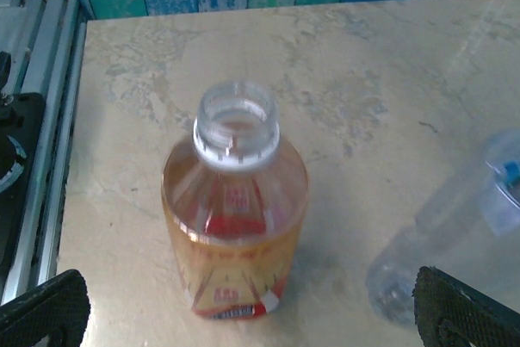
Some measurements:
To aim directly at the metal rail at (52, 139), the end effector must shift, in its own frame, down.
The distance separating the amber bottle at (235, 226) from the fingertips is 3.5 cm.
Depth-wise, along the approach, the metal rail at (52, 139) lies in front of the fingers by 24.1 cm.
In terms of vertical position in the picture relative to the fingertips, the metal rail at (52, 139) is further up.
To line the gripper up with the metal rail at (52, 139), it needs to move 20.0 cm left.
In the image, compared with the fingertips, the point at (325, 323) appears lower.
